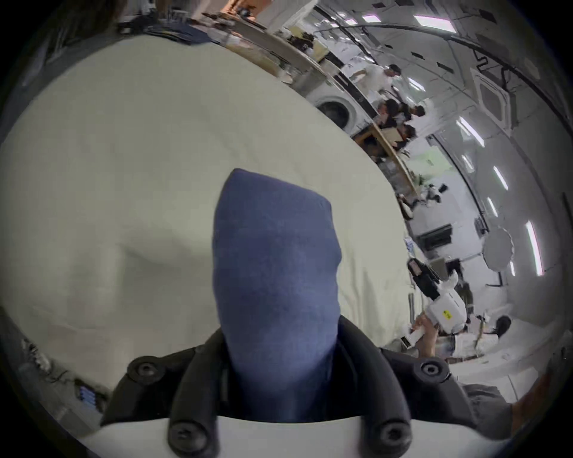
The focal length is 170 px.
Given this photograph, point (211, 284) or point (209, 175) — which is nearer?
point (211, 284)

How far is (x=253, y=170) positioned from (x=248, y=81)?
43.4cm

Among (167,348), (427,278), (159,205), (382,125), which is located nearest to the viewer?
(167,348)

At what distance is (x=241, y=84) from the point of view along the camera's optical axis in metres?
0.389

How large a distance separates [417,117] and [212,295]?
7.622 meters

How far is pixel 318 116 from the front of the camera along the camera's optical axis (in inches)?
28.46

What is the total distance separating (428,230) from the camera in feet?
12.442

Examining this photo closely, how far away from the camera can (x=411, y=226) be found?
4128 mm

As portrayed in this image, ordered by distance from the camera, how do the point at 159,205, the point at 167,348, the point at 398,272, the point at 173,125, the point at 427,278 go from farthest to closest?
the point at 398,272, the point at 427,278, the point at 173,125, the point at 159,205, the point at 167,348

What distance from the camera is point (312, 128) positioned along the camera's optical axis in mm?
583

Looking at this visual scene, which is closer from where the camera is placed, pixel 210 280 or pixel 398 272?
pixel 210 280

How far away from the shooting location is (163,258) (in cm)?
15.7

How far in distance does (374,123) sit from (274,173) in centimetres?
162.2

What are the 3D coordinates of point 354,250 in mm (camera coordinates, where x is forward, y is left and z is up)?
(430, -180, -57)

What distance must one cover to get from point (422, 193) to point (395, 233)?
12.703 feet

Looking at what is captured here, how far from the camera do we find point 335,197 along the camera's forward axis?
0.465 metres

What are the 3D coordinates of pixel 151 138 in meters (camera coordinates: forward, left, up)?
(0.176, 0.202, 0.135)

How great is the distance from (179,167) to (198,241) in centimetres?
11.1

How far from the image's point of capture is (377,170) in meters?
1.145

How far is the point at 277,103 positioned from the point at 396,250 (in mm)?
821

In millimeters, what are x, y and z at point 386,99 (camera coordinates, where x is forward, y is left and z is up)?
(1557, -1320, 1720)

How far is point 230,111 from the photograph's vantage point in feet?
1.014

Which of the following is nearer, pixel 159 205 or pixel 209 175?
pixel 159 205
